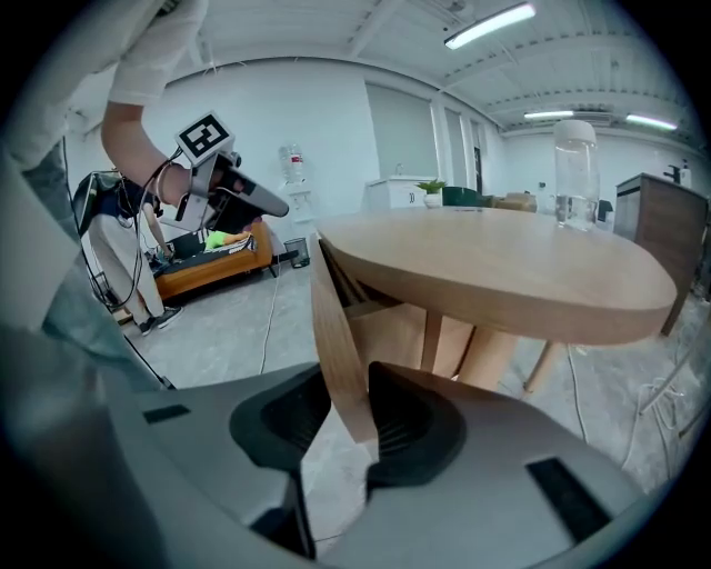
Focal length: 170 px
As far as I can tell, the point at (432, 156) is 8.4 feet from the camera.
The Euclidean distance from the point at (230, 248) to the point at (410, 135) measures 10.4 feet.
Along the camera's viewing axis, the point at (417, 157) is 8.0 feet out.
A straight line from the point at (296, 296) to the point at (280, 260) would be 3.6 feet long.
From the lens, the point at (231, 242) is about 4.4 feet away.
The point at (410, 135) has a depth from the camera of 7.4 feet.
The vector from the point at (231, 242) to the point at (432, 156) has a length of 11.6 feet.
